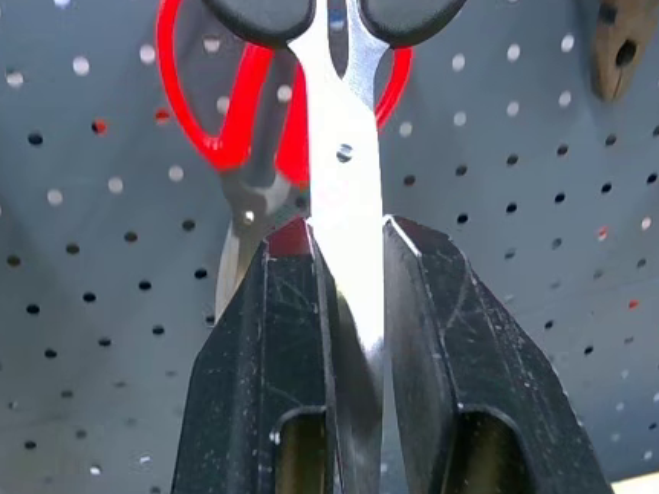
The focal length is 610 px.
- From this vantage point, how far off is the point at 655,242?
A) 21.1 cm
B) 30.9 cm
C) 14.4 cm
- B
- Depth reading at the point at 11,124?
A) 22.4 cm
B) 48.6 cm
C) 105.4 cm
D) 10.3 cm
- A
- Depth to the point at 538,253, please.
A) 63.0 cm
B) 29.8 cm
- B
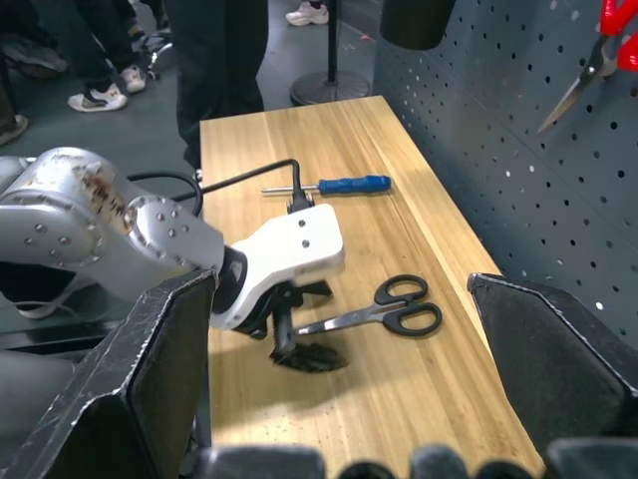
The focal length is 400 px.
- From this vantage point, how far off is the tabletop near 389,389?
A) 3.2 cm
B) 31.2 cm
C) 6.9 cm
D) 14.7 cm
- B
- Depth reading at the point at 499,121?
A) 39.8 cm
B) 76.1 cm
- A
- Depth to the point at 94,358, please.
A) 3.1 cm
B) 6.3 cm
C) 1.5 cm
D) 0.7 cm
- B
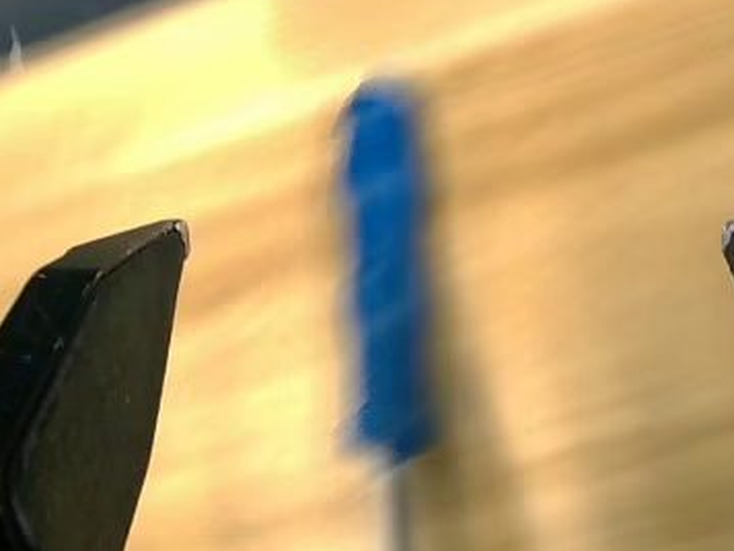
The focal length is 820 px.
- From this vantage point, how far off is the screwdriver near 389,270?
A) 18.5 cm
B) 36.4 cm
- A
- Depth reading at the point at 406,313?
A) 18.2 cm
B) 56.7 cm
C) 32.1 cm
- A
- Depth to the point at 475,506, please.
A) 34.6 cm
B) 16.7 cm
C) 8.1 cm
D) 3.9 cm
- B
